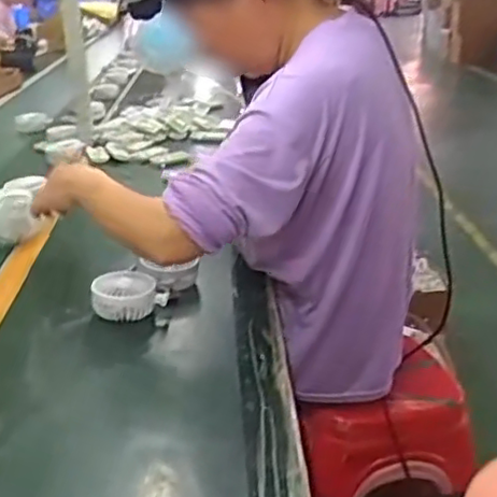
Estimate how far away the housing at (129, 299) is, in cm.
92.5
